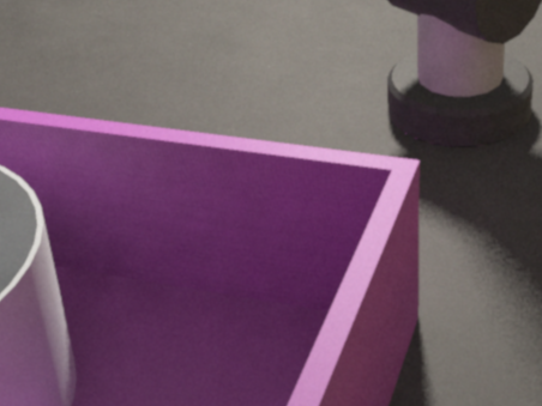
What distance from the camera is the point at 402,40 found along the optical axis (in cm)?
97.5

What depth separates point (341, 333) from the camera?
477 millimetres

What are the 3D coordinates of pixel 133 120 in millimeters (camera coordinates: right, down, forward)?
(-117, -71, 888)

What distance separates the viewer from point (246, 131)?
860 mm

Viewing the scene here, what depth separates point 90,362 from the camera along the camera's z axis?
646mm

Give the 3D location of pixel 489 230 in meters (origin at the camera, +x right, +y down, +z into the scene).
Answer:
(0.156, 0.020, 0.725)

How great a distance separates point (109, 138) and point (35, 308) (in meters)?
0.132

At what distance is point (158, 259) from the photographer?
689 millimetres

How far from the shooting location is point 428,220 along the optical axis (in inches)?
29.12

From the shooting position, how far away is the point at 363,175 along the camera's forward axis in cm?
59.3

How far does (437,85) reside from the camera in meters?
0.816

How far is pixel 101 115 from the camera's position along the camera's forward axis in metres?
0.899

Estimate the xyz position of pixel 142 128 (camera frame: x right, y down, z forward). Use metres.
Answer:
(-0.079, -0.046, 0.641)
